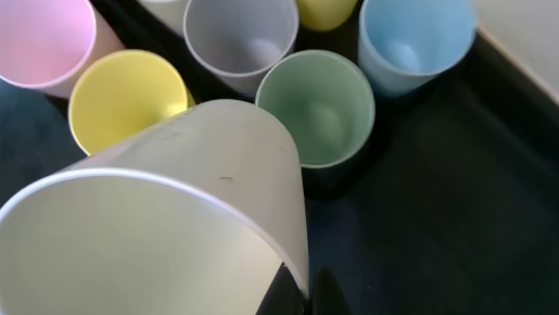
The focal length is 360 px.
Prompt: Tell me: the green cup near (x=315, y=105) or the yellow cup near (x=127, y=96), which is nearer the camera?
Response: The yellow cup.

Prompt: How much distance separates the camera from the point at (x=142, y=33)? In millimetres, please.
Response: 341mm.

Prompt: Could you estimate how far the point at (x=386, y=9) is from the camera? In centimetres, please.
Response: 27.3cm.

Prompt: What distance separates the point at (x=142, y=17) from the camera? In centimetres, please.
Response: 34.3cm.

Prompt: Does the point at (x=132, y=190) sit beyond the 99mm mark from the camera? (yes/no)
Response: Yes.

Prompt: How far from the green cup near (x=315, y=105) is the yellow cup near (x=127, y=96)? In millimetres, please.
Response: 148mm.

